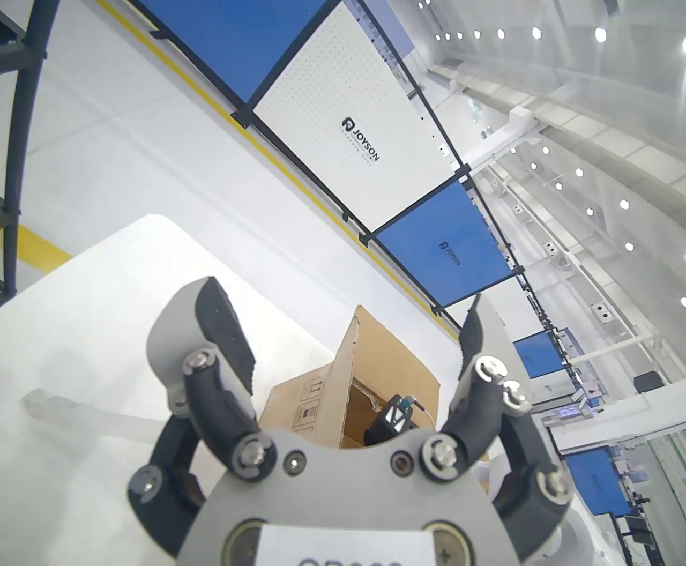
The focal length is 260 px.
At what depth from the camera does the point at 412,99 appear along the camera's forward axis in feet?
5.994

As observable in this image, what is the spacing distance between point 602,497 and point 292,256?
7931mm

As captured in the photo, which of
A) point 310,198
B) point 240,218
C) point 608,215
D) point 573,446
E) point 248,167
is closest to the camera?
point 240,218

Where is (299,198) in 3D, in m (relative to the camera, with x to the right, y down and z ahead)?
(-0.403, -0.687, 2.068)

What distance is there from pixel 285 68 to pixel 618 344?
28.389 feet

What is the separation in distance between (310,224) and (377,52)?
3.986ft

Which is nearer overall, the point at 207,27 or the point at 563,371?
the point at 207,27

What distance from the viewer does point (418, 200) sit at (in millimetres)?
2310

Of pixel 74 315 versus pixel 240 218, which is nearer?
pixel 74 315

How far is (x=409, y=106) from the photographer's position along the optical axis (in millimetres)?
1799

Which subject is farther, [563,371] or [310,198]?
[563,371]

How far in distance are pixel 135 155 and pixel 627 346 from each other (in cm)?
930.6

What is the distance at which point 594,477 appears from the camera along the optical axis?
16.182 ft

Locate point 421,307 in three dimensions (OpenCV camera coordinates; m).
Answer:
(0.871, 0.301, 3.114)

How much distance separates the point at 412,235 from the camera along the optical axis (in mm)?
2595

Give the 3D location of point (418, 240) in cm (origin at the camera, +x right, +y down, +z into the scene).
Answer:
(70.5, -43.5, 264.0)

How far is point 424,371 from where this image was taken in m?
0.557

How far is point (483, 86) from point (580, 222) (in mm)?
5121

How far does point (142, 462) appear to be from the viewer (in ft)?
0.962

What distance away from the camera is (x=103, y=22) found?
1.229 metres

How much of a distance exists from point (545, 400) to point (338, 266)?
5633 millimetres

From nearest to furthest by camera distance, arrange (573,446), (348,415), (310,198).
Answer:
(348,415)
(310,198)
(573,446)

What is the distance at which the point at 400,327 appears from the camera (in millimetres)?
2453
